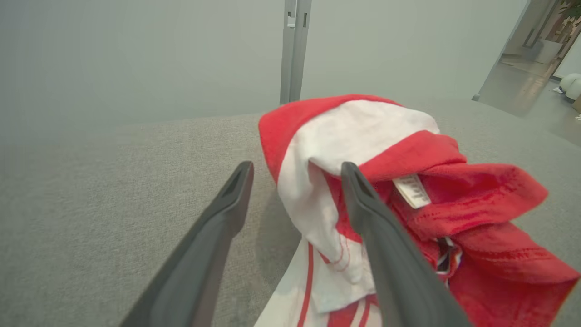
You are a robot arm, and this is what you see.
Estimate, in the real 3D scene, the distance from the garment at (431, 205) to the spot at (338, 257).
My estimate is 2.2 inches.

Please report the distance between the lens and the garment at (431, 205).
4.6 inches.

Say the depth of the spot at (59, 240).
I'd estimate 6.6 inches.

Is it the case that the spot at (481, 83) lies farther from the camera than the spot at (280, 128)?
Yes.

